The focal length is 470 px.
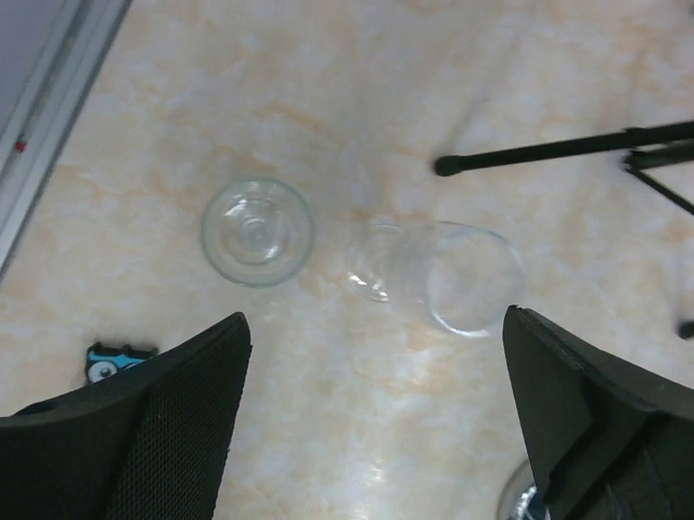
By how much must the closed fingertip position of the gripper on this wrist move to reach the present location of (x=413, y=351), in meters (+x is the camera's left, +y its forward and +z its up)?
(-0.050, 0.281, -0.065)

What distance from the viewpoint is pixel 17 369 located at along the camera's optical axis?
36.8 centimetres

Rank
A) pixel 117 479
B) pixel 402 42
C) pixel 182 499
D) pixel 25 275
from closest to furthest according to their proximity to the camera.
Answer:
pixel 117 479
pixel 182 499
pixel 25 275
pixel 402 42

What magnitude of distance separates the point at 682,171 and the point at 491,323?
388 millimetres

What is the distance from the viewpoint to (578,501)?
3.64 inches

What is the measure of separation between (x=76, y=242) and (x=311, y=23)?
259 mm

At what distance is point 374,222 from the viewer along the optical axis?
0.42 metres

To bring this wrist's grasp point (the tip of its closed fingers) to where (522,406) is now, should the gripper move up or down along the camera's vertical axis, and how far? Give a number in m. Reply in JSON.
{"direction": "down", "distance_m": 0.022}

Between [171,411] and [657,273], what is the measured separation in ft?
1.76

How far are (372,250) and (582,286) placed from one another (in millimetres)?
226

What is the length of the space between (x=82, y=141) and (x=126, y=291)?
0.12m

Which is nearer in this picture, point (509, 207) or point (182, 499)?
point (182, 499)

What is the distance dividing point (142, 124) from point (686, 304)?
571 mm

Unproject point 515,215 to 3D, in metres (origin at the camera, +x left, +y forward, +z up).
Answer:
(-0.164, 0.443, 0.044)

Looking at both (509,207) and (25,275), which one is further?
(509,207)

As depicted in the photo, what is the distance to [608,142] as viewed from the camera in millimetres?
318

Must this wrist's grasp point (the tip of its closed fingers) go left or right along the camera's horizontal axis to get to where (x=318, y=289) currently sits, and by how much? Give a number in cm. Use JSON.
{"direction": "left", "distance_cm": 3.6}

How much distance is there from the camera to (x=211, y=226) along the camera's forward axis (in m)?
0.39

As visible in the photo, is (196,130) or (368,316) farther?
(368,316)

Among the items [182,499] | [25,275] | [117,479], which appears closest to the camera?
[117,479]

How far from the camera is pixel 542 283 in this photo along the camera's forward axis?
452 millimetres

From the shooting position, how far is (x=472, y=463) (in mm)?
447

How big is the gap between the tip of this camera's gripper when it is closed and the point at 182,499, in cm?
7.4

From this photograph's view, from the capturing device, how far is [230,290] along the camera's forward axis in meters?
0.40

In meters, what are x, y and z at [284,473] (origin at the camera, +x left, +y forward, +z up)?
(0.054, 0.411, -0.186)

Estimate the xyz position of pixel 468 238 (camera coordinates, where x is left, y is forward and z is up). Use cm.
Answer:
(-6.6, 24.8, 1.1)

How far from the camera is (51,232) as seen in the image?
0.37 m
